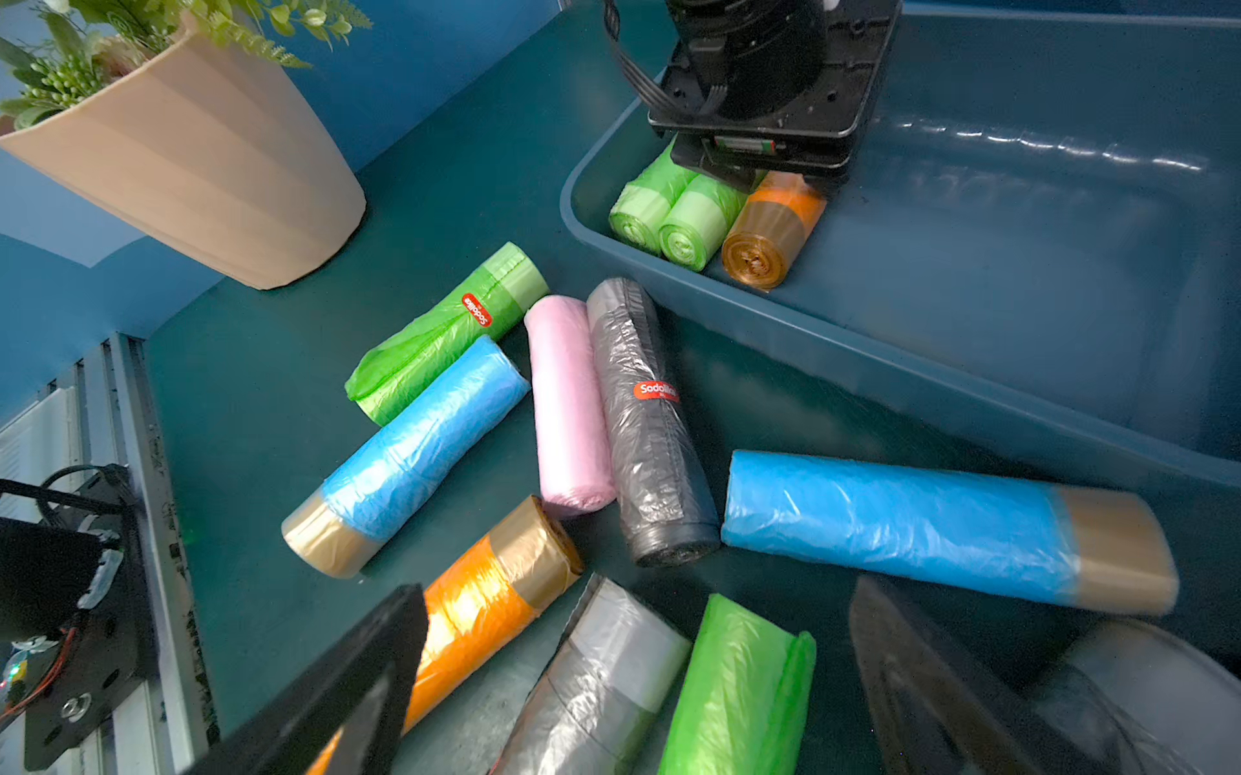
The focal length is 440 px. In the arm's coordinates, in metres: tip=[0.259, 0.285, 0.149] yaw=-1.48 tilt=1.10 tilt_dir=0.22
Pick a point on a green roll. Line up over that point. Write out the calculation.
Green roll: at (739, 684)
Where the gripper would land: (693, 660)
Gap right in the picture ≈ 0.017 m
Gap up in the picture ≈ -0.008 m
Picture right, in the arm's axes = (cos(yaw), sin(yaw)) = (cos(-1.48), sin(-1.48)) = (0.091, -0.996)
Picture up, in the arm's axes = (-sin(yaw), cos(yaw)) = (0.996, 0.091)
Move = gap right * picture right + gap up * picture up = 0.017 * (0.091, -0.996) + (-0.008) * (0.996, 0.091) = (-0.006, -0.018) m
New position = tip + move = (0.259, 0.285) + (-0.006, -0.018) = (0.253, 0.267) m
Distance to move = sqrt((-0.006)^2 + (-0.018)^2) = 0.019 m
Lined up before moving (within 0.02 m)? 0.019 < 0.02, so yes
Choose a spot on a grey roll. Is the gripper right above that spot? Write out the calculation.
Grey roll: at (604, 684)
Where the gripper would land: (693, 660)
Gap right in the picture ≈ -0.035 m
Gap up in the picture ≈ -0.008 m
Picture right, in the arm's axes = (cos(yaw), sin(yaw)) = (cos(-1.48), sin(-1.48)) = (0.091, -0.996)
Picture up, in the arm's axes = (-sin(yaw), cos(yaw)) = (0.996, 0.091)
Move = gap right * picture right + gap up * picture up = -0.035 * (0.091, -0.996) + (-0.008) * (0.996, 0.091) = (-0.011, 0.034) m
New position = tip + move = (0.259, 0.285) + (-0.011, 0.034) = (0.248, 0.319) m
Distance to move = sqrt((-0.011)^2 + 0.034^2) = 0.036 m
Lined up (within 0.02 m)? 0.036 >= 0.02, so no
